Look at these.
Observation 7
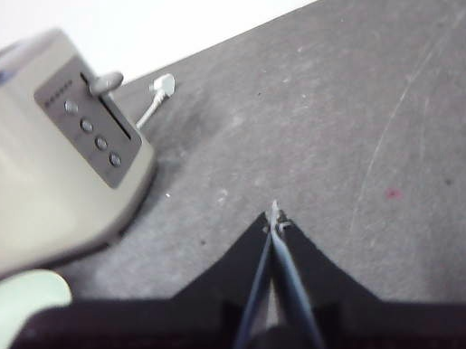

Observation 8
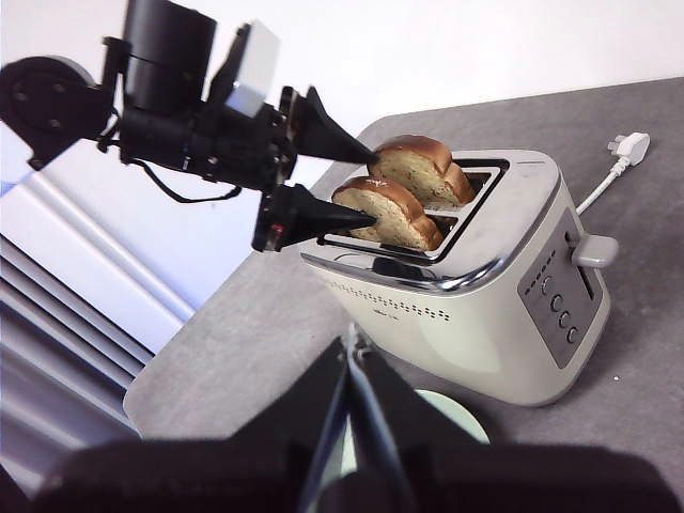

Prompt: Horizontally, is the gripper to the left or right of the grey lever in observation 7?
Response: right

